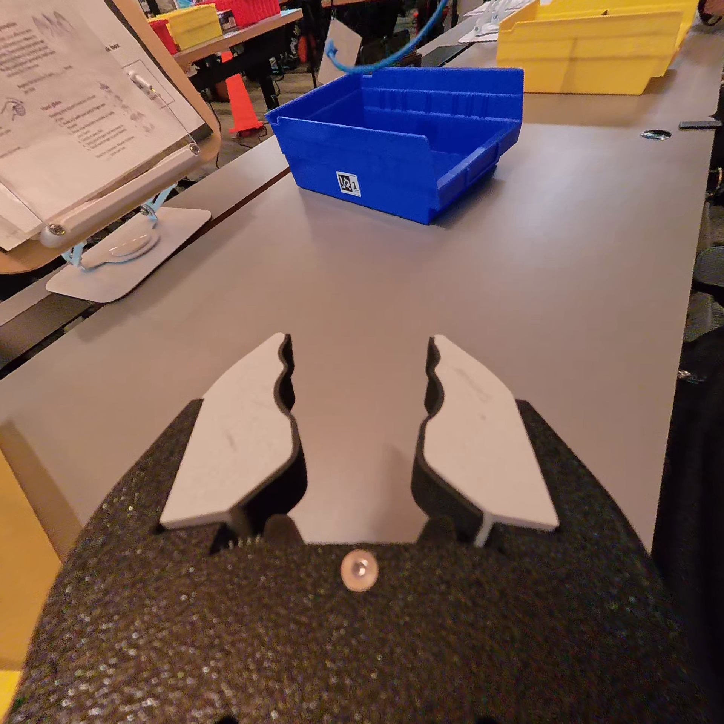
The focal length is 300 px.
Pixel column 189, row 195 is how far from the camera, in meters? Roughly 0.567 m from the viewpoint.
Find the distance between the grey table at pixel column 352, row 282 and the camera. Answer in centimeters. The depth is 35.2 cm.
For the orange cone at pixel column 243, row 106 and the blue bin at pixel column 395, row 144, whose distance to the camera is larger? The more distant is the orange cone.
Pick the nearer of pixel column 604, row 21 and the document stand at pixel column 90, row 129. It looks like the document stand at pixel column 90, row 129 is nearer.
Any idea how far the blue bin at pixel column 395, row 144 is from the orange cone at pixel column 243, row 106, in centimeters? About 349.6 cm, straight-line.
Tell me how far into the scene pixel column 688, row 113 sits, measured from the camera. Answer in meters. Maybe 0.463 m.
